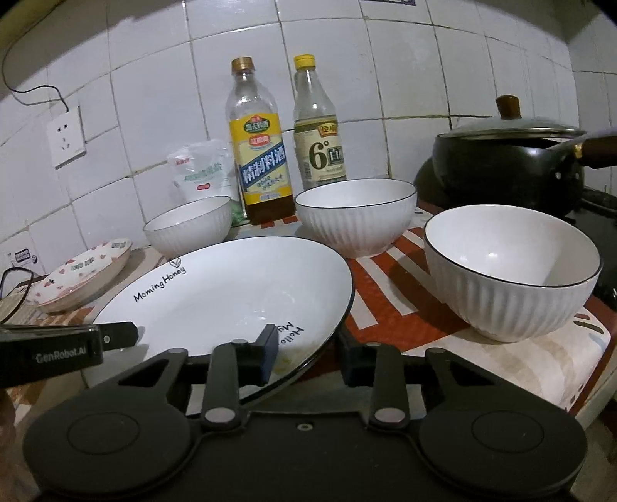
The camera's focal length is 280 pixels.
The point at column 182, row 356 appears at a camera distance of 0.085 m.
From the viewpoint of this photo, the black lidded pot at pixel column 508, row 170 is 0.267 m away.
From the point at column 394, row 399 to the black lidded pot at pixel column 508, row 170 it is 0.339 m.
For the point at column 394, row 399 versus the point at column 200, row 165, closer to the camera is the point at column 394, row 399.
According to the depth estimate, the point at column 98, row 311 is 0.271 m from the camera.
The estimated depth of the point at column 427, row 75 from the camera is 0.424 m.
